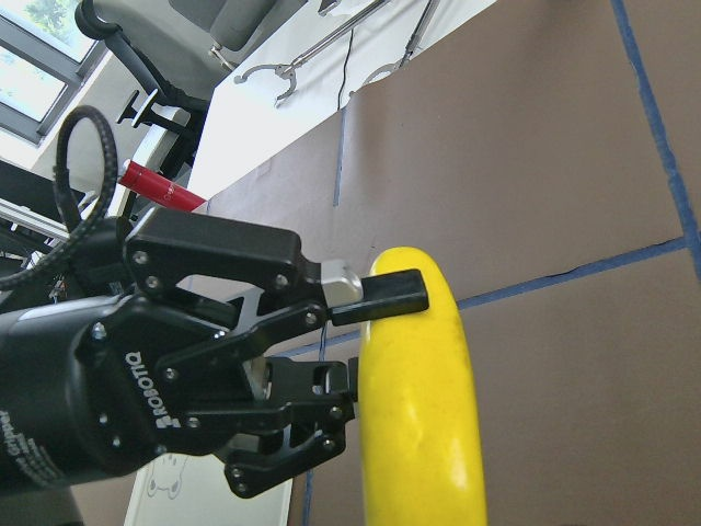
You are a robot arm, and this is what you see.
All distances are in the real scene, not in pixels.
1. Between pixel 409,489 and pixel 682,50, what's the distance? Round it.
45 cm
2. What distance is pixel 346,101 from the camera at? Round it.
102 cm
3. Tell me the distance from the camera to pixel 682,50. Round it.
43 cm
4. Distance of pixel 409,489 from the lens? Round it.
17 cm
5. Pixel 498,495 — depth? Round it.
40 cm
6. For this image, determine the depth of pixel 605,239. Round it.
42 cm
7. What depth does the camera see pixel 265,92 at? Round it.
135 cm
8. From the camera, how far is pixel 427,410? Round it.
18 cm
